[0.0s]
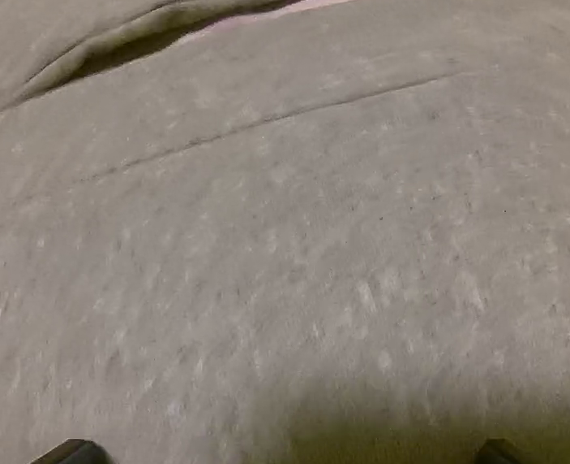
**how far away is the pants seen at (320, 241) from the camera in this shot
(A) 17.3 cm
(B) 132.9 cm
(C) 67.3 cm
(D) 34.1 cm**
(A)

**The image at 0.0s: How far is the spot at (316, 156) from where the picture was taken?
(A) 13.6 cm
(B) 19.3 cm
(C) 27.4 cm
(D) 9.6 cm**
(B)

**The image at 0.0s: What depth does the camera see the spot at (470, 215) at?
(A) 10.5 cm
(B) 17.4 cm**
(B)

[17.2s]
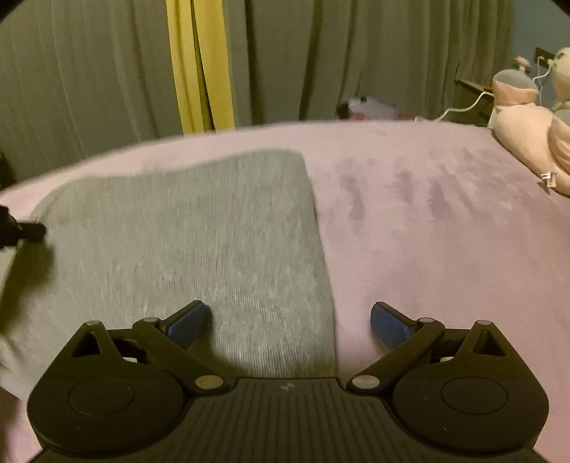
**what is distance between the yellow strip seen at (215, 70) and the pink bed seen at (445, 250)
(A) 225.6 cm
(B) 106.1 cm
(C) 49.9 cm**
(B)

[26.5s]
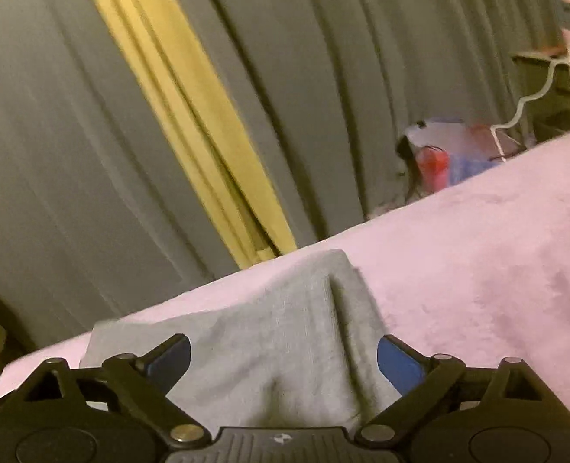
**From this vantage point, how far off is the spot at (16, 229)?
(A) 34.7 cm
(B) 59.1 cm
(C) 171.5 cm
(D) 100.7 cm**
(D)

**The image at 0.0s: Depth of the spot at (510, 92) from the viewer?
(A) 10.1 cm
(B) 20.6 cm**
(B)

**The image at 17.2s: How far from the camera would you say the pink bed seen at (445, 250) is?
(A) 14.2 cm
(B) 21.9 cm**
(B)

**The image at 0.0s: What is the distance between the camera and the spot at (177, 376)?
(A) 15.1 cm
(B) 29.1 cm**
(A)

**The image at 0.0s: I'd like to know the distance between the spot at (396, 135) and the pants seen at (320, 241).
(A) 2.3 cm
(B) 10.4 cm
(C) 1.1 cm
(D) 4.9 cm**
(D)

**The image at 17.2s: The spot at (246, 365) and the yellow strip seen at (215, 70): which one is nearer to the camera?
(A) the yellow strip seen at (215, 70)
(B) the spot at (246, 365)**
(B)

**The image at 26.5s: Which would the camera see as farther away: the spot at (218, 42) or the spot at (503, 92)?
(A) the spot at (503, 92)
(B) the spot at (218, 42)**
(A)

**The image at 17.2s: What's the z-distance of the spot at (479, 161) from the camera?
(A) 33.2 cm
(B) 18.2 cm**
(A)

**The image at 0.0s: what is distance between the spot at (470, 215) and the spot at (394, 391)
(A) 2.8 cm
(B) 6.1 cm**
(B)

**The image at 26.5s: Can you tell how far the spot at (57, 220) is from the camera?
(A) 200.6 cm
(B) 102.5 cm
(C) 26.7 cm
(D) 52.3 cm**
(B)

